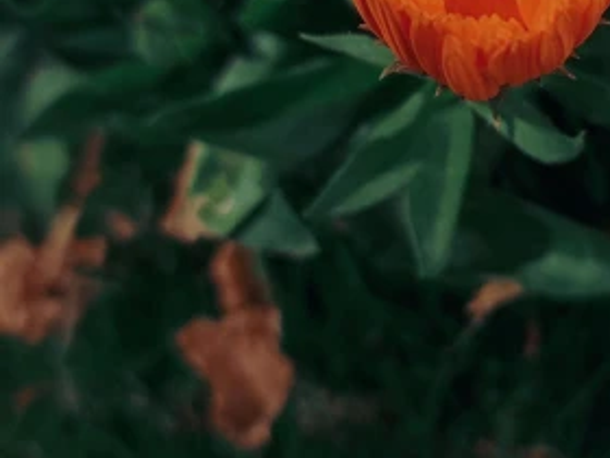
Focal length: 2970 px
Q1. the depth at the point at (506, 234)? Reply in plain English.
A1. Along the camera's viewing axis, the point at (506, 234) is 54.6 cm out.

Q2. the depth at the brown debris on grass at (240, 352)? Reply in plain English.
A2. Along the camera's viewing axis, the brown debris on grass at (240, 352) is 59.5 cm out.

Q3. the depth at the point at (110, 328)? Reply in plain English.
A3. Along the camera's viewing axis, the point at (110, 328) is 60.7 cm out.

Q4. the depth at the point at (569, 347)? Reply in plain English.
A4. Along the camera's viewing axis, the point at (569, 347) is 58.4 cm out.

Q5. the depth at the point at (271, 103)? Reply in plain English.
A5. Along the camera's viewing axis, the point at (271, 103) is 52.7 cm out.

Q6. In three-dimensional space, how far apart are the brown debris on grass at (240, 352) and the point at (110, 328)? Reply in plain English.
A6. Taking depth into account, the brown debris on grass at (240, 352) and the point at (110, 328) are 3.1 cm apart.

